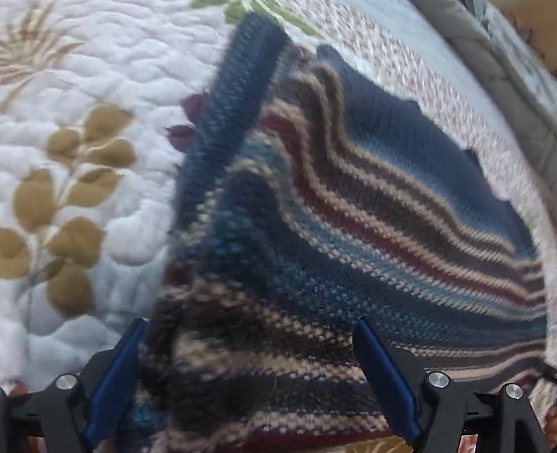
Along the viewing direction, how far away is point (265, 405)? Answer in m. 0.101
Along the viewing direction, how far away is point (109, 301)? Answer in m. 0.098
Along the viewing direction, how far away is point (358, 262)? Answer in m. 0.141
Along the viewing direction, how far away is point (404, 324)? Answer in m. 0.147
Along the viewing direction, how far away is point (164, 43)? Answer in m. 0.146
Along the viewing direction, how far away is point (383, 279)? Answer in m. 0.147
